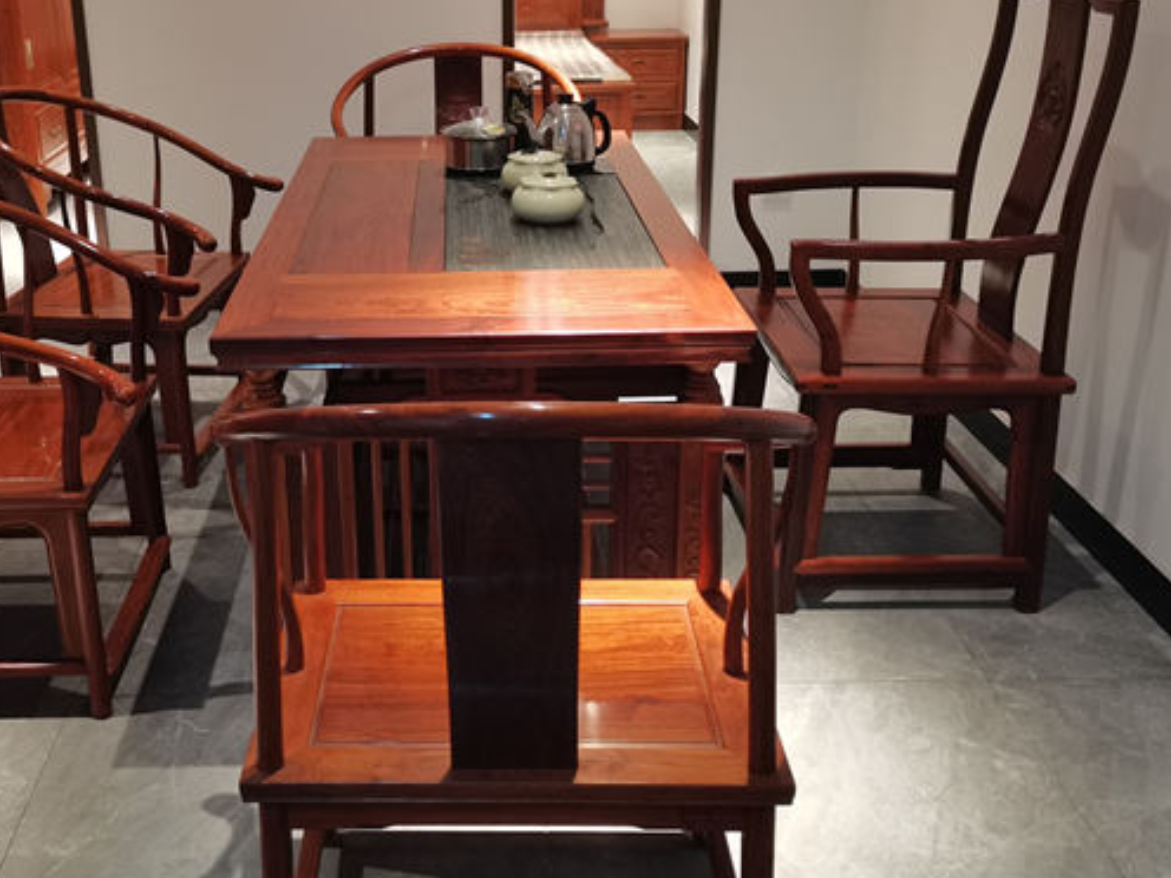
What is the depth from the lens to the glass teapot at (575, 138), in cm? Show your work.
Opposite edges: (537, 133), (613, 133)
Physical span parallel to the image plane ≈ 15.9 cm
Span in pixels = 613 - 537 = 76 px
Focal length ≈ 1420 px
Depth = focal length * physical span / span in pixels = 1420 * 15.9 / 76 = 297.1 cm
